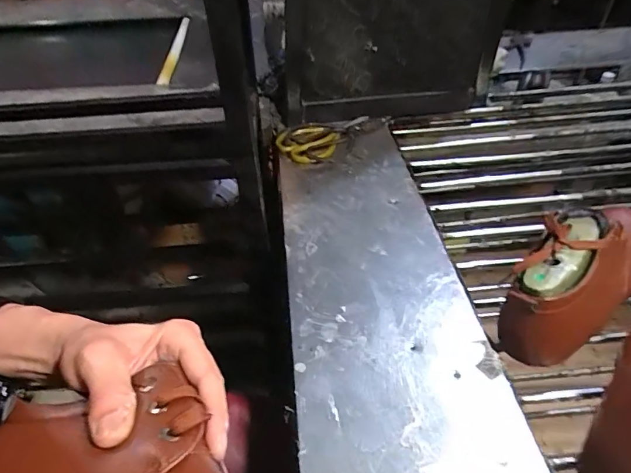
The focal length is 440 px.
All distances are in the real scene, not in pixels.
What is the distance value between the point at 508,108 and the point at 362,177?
1.649ft

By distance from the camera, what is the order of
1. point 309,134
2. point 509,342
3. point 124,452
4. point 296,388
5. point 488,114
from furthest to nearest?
point 488,114 → point 309,134 → point 509,342 → point 296,388 → point 124,452

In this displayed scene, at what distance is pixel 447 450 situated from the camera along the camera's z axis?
0.387m

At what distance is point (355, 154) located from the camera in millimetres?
812

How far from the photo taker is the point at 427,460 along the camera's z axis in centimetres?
38.0

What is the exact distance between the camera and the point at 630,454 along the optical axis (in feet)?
1.168

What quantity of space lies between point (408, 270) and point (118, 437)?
411mm

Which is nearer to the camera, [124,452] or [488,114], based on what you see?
[124,452]

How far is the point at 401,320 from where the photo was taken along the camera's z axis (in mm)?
504

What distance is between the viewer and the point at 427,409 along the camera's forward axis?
1.373 ft

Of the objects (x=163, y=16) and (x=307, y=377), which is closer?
(x=307, y=377)

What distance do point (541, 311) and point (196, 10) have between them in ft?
4.386

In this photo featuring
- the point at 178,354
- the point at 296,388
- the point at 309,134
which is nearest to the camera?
the point at 178,354

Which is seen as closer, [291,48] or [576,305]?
[576,305]

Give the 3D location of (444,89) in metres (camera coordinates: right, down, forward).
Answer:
(0.261, -0.296, 0.918)

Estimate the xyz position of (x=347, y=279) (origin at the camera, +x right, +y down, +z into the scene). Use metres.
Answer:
(0.041, 0.056, 0.563)

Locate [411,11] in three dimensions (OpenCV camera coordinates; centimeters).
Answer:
(16.5, -38.5, 78.6)

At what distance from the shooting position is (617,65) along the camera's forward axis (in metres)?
1.125

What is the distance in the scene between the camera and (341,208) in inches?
26.90

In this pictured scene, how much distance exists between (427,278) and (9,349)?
0.442 metres

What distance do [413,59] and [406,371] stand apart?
61.8 centimetres

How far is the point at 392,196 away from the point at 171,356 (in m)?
0.487

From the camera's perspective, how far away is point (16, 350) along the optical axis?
325mm
